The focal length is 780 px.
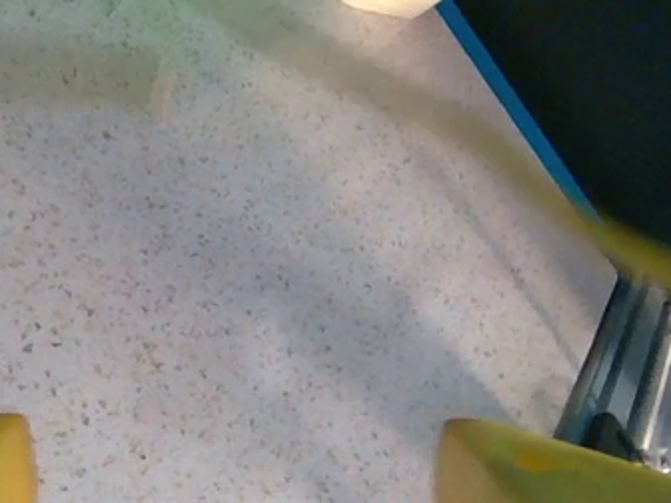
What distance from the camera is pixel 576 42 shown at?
67.5 centimetres

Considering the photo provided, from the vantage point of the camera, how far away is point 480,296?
0.519 meters

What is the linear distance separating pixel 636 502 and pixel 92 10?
0.353m

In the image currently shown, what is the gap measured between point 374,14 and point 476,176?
14.0 cm

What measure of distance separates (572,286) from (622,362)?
6.7 cm

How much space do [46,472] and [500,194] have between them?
1.357ft

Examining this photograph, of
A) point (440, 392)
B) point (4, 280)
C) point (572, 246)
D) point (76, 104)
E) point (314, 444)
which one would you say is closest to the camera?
point (4, 280)

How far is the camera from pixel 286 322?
0.382 m

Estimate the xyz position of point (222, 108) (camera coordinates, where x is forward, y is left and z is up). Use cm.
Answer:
(40.8, 6.0, 7.6)

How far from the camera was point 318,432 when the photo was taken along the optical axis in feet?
1.217

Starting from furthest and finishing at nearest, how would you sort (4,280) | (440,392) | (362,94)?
(362,94) > (440,392) > (4,280)

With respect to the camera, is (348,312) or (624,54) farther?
(624,54)

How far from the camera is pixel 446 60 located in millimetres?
623

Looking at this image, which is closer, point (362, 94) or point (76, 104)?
point (76, 104)

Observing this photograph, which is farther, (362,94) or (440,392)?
(362,94)

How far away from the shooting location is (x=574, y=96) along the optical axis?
0.696 metres

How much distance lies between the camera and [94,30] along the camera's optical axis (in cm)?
36.2

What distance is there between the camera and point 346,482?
0.371 meters

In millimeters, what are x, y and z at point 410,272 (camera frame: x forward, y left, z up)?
(473, -43, -11)

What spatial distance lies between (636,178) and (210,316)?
0.480 metres

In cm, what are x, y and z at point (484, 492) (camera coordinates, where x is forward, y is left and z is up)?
(8.4, -1.5, -2.4)

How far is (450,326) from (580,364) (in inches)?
5.62

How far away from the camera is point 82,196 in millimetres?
321
